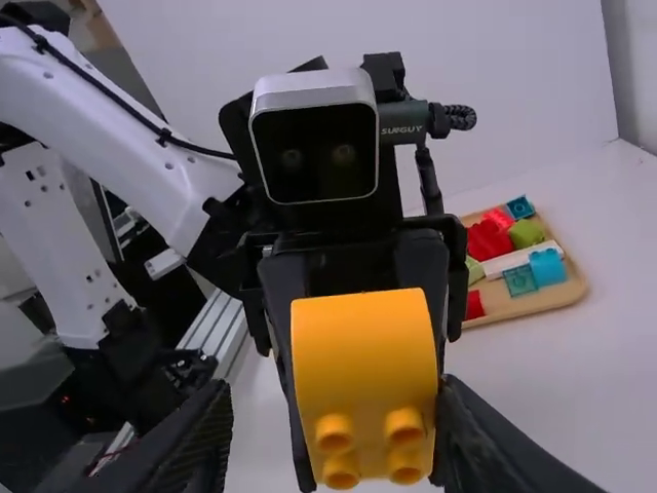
### Give me the depth of the surface at (559, 75).
It's about 27 inches away.

### Can you tell if the surface at (243, 460) is more than 40 inches away from the camera? Write 1 for yes and 0 for no.
0

### Compute the depth of the long white block at pixel (518, 260) in camera coordinates.
Looks like 20 inches.

### For this image, determine the depth of the translucent teal block at pixel (548, 267).
I'd say 19 inches.

### what depth is the surface at (499, 239) at
The surface at (499, 239) sits about 22 inches away.

### I need to know: is the surface at (86, 299) over 9 inches from the camera? Write 1 for yes and 0 for no.
1

### The surface at (276, 59): more than 36 inches from the lens or not? Write 1 for yes and 0 for no.
0

